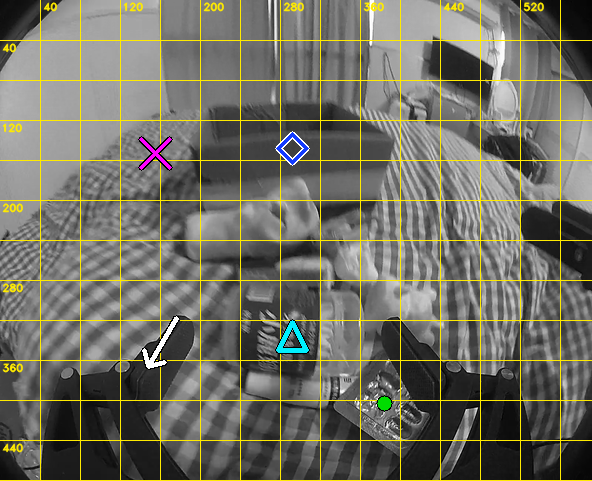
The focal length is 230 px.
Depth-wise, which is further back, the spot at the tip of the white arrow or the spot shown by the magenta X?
That would be the spot shown by the magenta X.
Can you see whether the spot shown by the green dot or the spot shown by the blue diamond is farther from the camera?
Probably the spot shown by the blue diamond.
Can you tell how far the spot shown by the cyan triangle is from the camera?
The depth is 12.5 cm.
